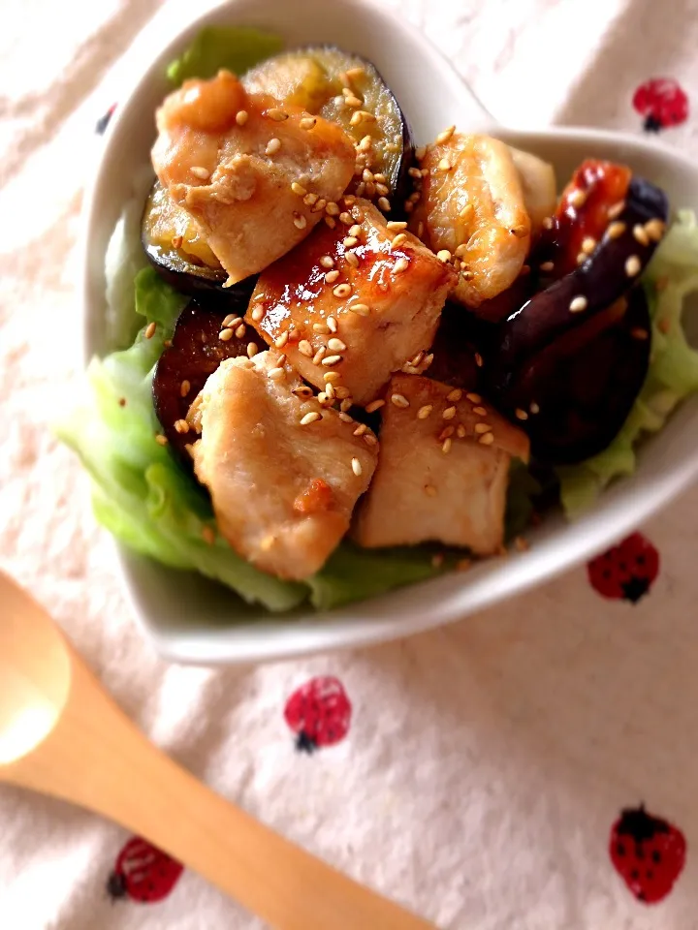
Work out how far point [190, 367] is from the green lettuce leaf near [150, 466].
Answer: Somewhere around 21mm.
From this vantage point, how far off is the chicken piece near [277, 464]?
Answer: I'd say 243mm.
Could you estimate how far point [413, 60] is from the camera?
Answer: Roughly 271mm from the viewpoint.
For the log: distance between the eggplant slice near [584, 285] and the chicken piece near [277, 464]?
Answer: My estimate is 67mm.
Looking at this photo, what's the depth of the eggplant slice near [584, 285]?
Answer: It's roughly 237mm from the lens.
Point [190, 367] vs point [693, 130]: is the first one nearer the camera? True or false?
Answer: true
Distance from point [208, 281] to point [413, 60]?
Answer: Around 68mm.
